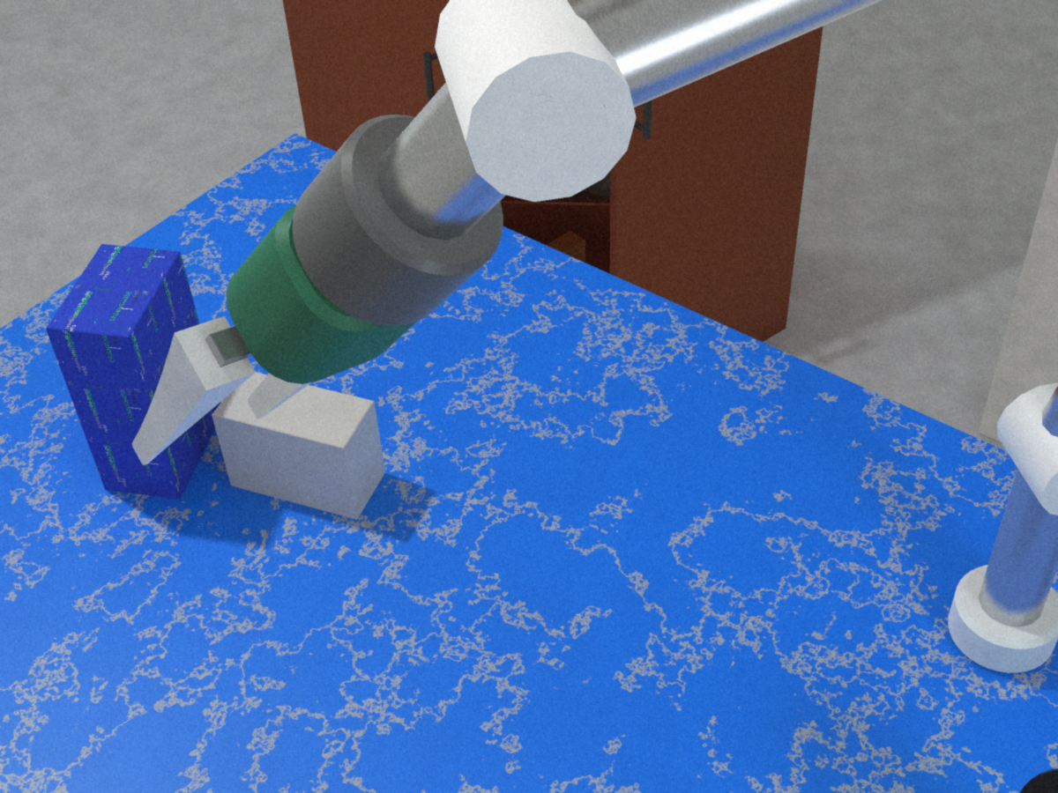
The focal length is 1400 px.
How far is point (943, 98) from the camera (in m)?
3.07
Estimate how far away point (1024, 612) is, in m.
0.92
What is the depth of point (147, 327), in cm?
99.4
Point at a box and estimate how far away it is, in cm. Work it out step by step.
Position in the image: (303, 448)
Edge pixels: (214, 420), (383, 465)
Size in pixels = √((383 - 214)² + (465 - 420)²) = 175 px
True size ≈ 13.2 cm
Depth = focal length × true size / size in pixels = 1400 × 13.2 / 175 = 105.6 cm
